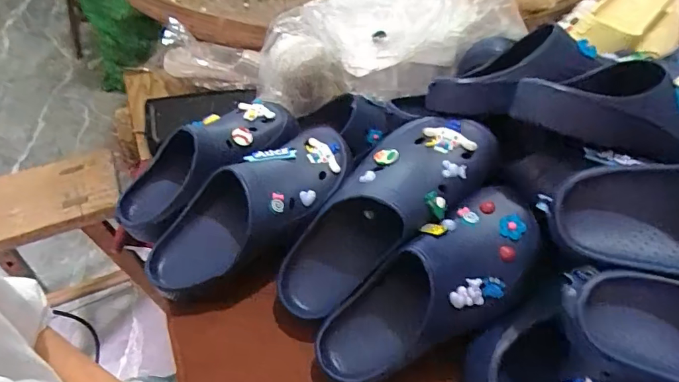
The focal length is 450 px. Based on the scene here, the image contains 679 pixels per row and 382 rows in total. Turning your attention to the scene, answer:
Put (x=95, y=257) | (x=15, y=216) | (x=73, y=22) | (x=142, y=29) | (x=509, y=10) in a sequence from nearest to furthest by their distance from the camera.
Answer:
(x=509, y=10), (x=15, y=216), (x=95, y=257), (x=142, y=29), (x=73, y=22)

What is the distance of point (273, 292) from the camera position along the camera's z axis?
54.6cm

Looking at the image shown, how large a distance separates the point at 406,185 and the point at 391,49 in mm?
273

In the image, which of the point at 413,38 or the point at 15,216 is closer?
the point at 413,38

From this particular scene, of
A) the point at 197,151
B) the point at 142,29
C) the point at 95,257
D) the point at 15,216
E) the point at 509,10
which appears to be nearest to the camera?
the point at 197,151

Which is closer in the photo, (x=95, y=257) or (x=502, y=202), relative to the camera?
(x=502, y=202)

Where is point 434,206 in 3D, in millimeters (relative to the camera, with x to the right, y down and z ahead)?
(100, 17, 475)

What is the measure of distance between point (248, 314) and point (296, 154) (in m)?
0.208

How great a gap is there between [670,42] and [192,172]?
831 millimetres

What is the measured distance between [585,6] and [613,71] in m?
0.436

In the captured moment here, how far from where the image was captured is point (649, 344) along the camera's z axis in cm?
35.2

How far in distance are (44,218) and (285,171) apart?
1.787 feet

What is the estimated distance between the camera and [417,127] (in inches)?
21.27

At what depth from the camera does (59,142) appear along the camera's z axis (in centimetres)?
191.0

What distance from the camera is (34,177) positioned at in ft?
2.829

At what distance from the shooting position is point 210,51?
0.768 meters

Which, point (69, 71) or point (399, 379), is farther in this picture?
point (69, 71)

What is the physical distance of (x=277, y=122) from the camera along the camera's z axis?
0.613 metres

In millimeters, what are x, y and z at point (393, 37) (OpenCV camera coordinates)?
(77, -222, 652)

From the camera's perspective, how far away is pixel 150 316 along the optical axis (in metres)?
1.211

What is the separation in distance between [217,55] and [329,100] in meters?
0.217

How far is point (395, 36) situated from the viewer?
64.9cm

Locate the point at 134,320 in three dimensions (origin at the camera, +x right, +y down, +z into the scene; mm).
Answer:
(-563, 354, 1202)
